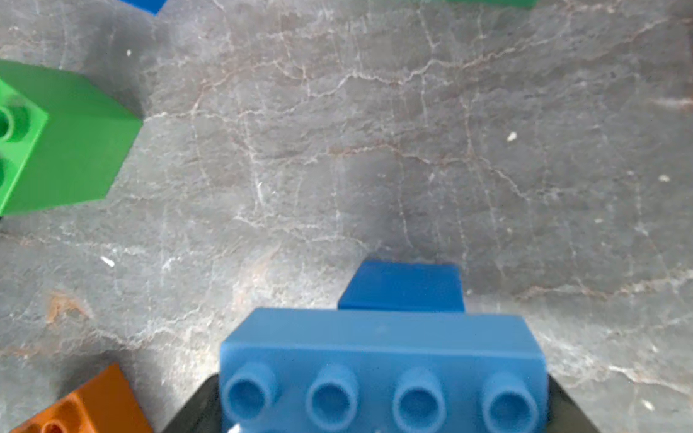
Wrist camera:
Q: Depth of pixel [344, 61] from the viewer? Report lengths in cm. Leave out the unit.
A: 13.8
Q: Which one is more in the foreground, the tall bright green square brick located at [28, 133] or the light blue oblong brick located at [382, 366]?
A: light blue oblong brick
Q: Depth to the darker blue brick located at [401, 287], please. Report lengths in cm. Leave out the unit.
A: 12.5
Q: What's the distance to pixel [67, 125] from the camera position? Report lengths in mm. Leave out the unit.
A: 127
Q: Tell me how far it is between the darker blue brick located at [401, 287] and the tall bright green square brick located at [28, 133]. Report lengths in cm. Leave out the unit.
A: 11.1
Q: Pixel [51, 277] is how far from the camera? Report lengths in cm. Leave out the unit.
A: 17.4
